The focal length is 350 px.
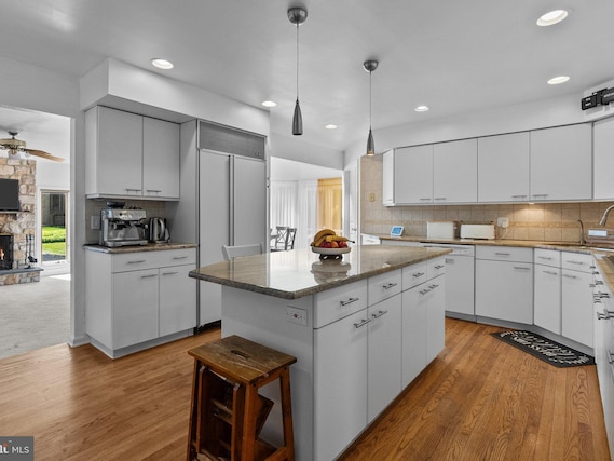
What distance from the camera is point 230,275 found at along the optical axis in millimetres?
1692

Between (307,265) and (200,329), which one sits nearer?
(307,265)

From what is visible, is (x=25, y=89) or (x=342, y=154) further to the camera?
(x=342, y=154)

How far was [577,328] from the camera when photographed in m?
3.06

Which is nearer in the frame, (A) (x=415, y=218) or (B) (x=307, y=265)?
(B) (x=307, y=265)

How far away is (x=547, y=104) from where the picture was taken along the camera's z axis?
3678 mm

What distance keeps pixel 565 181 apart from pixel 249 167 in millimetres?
3323

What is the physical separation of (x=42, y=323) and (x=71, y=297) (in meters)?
1.11

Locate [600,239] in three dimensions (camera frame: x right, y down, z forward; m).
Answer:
(2.92, 0.09, 3.50)

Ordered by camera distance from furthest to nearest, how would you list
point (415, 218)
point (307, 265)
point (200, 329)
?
1. point (415, 218)
2. point (200, 329)
3. point (307, 265)

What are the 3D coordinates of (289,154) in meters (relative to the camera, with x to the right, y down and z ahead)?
(-0.26, -1.14, 5.27)

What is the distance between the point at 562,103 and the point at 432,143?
4.47 feet

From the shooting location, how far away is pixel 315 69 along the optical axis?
295 cm

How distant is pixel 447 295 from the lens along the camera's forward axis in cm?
408

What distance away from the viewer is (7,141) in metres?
4.40

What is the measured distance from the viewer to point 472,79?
320 centimetres

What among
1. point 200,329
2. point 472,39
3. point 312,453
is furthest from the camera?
point 200,329

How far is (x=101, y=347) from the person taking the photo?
3.07 meters

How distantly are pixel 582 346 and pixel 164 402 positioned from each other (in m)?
3.40

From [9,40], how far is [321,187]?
7.57 meters

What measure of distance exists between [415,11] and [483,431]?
8.09 ft

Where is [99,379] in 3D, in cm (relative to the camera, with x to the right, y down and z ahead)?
(-151, 108, 253)

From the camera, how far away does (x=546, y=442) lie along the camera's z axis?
6.08ft
